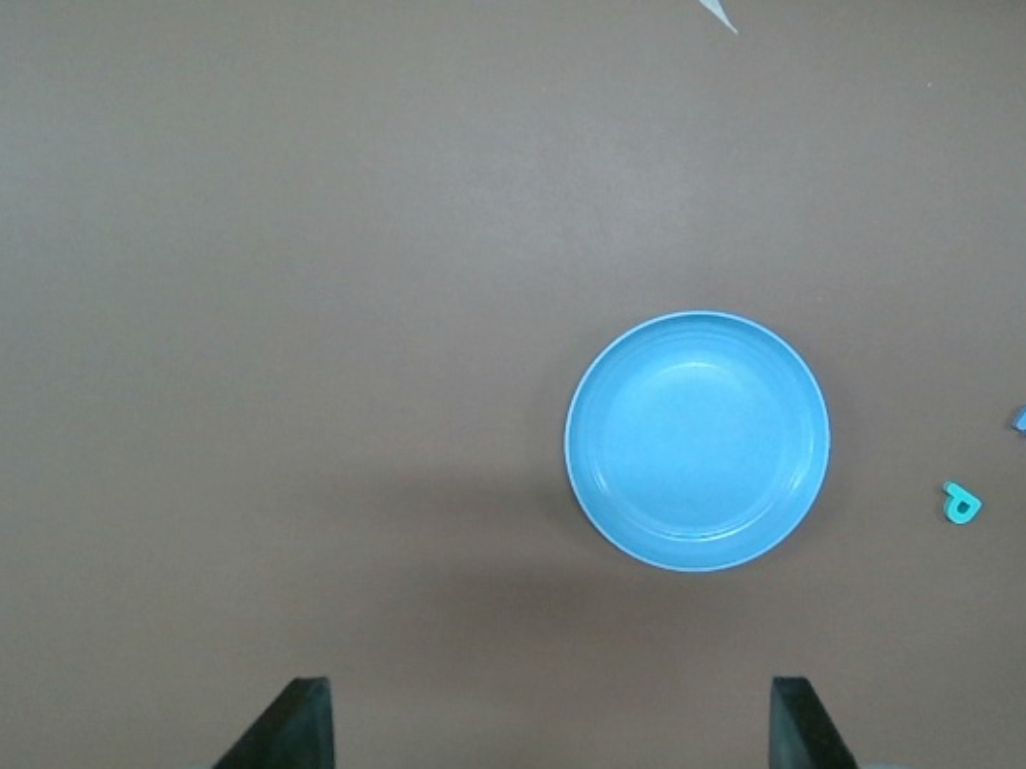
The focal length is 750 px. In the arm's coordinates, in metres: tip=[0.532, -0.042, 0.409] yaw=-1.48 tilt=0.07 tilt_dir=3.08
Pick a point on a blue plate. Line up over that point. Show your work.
Blue plate: at (699, 419)
Going straight down, the gripper lands at: (592, 413)
Gap right in the image ≈ 0.082 m
Gap up in the image ≈ -0.007 m
Image right, in the arm's axes = (cos(yaw), sin(yaw)) = (cos(-1.48), sin(-1.48)) = (0.091, -0.996)
Image up, in the arm's axes = (-sin(yaw), cos(yaw)) = (0.996, 0.091)
Move = gap right · image right + gap up · image up = 0.082 · (0.091, -0.996) + (-0.007) · (0.996, 0.091) = (0.000, -0.082) m
New position = tip + move = (0.532, -0.042) + (0.000, -0.082) = (0.532, -0.124) m
Length of the move = √(0.000² + (-0.082)²) = 0.082 m
Lined up to begin with (within 0.02 m)? 0.082 ≥ 0.02, so no
